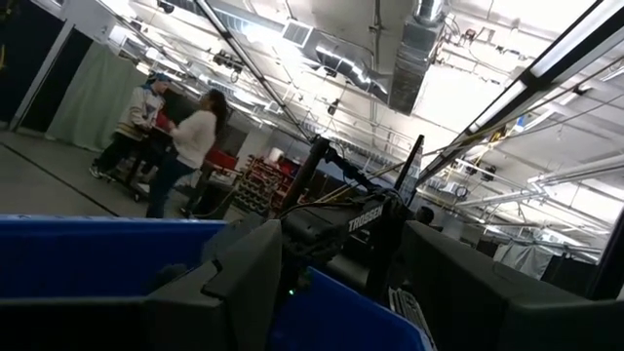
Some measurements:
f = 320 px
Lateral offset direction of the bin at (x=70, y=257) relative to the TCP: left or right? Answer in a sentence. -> For alignment with the bin at (x=70, y=257), the direction of travel is left.
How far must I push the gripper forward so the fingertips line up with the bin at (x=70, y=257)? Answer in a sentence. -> To be level with the bin at (x=70, y=257), the gripper must still advance 18.2 centimeters.
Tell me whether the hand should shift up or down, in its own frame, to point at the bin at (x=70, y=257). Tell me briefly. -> It's down.
